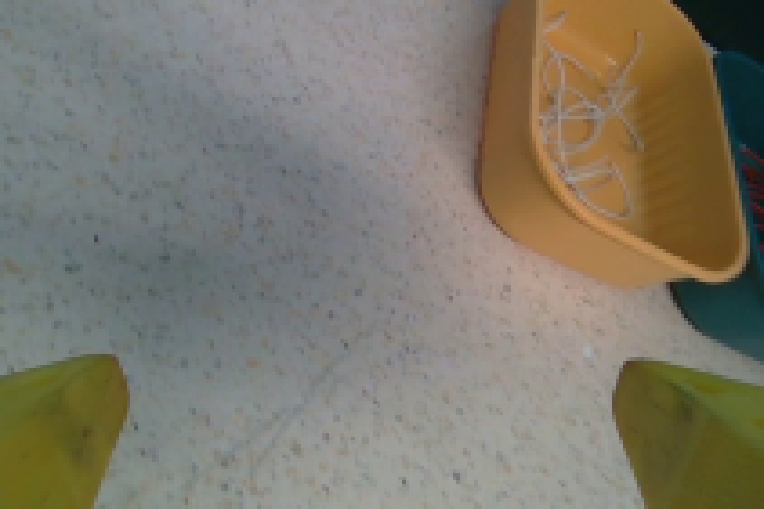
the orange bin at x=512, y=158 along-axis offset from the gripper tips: 181 mm
